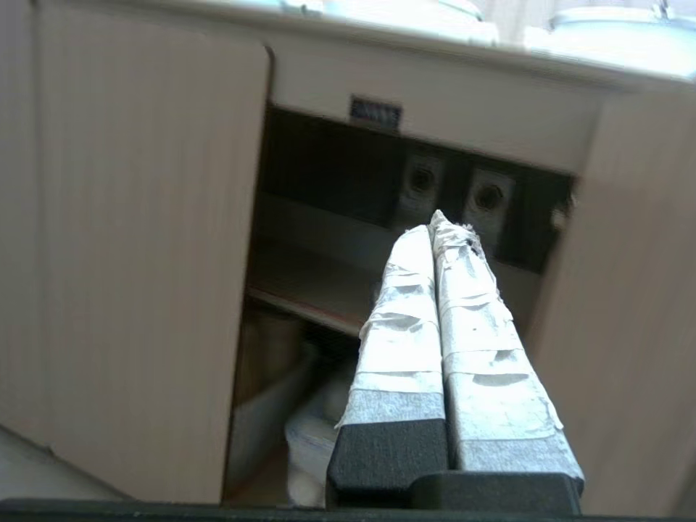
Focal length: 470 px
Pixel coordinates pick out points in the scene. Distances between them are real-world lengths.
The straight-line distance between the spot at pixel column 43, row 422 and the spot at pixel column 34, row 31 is 74 centimeters.
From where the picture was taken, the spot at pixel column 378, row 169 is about 99 centimeters away.
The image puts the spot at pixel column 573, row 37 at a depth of 76 centimeters.
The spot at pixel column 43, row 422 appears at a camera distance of 100 centimeters.
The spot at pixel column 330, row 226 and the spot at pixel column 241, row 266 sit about 41 centimeters from each other.
